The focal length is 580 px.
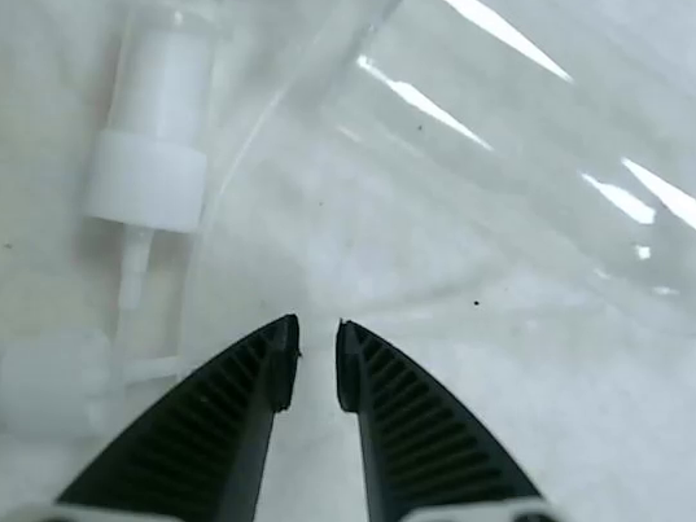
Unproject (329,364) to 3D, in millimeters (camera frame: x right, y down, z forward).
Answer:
(-5, 27, 154)

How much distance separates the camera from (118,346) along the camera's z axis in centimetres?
14.7

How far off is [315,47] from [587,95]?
0.070 metres

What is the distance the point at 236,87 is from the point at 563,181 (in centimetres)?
8.6

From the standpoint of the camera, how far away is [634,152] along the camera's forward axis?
0.502ft

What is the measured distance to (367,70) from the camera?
0.146 meters

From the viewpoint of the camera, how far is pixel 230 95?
5.60 inches

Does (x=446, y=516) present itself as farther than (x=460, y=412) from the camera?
No

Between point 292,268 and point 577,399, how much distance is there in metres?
0.085

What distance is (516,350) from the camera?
0.156 m

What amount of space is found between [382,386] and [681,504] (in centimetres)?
10.7

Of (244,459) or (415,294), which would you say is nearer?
(244,459)

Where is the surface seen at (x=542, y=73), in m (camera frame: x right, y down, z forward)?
(0.049, -0.047, 0.150)

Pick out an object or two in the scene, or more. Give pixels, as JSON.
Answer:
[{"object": "clear bottle", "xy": [499, 135]}]

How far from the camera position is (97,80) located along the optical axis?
0.141m

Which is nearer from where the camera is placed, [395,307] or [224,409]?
[224,409]

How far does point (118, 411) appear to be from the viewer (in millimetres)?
149

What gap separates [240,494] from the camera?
0.094m
